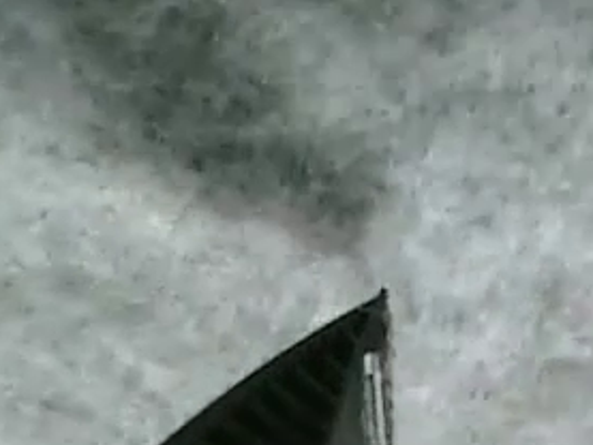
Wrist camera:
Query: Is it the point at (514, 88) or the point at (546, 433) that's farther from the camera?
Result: The point at (546, 433)
